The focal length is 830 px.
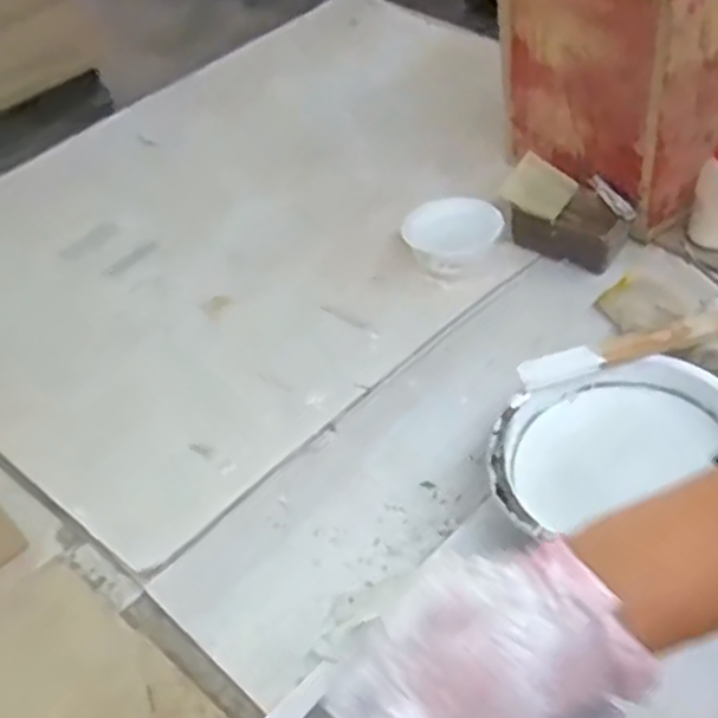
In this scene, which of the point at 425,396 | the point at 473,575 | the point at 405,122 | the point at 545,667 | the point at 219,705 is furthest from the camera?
the point at 405,122

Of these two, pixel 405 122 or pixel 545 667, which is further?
pixel 405 122

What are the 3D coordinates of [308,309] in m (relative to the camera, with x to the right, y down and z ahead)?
(-0.051, -0.051, 0.996)

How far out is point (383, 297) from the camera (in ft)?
3.195

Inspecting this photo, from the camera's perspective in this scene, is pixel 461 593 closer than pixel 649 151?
Yes

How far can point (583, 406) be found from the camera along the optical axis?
730mm

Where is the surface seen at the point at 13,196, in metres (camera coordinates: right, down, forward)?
(-0.442, -0.202, 1.250)

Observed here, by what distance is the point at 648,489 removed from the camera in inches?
27.80

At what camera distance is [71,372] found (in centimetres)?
98.8

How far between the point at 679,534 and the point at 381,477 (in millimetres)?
520

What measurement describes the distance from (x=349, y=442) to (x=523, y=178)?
1.238ft

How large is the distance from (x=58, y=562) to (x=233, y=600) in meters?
0.174

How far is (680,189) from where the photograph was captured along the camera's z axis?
3.106 feet

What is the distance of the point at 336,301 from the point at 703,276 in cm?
42.0

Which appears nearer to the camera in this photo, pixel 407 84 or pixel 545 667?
pixel 545 667

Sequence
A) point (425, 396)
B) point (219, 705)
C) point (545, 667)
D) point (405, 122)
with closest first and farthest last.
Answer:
point (545, 667)
point (219, 705)
point (425, 396)
point (405, 122)

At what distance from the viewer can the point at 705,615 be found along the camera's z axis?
28.2 centimetres

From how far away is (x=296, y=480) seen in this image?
0.816m

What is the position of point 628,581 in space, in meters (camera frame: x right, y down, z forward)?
(0.100, 0.083, 0.290)

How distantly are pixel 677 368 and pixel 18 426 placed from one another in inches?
26.62

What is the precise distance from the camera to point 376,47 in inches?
56.17

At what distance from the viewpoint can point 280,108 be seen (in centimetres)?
139.2

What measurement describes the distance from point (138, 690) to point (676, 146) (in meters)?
0.761
